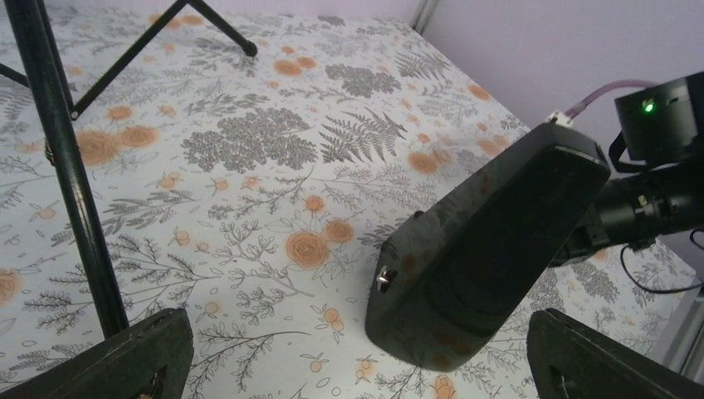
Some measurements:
1. I'd like to know the distance between pixel (25, 269) and pixel (565, 327). Measure in centimeters.
Around 32.3cm.
2. Which sits in front relative to the camera, pixel (25, 269) or pixel (565, 327)?
Pixel (565, 327).
3. the depth at pixel (110, 308), in centimeters?
Around 20.0cm.
4. please estimate depth for pixel (121, 193)
Measure in centimeters.
Around 30.8cm.
5. Order pixel (159, 175) and pixel (450, 222) by distance to the camera: which is closest?
Pixel (450, 222).
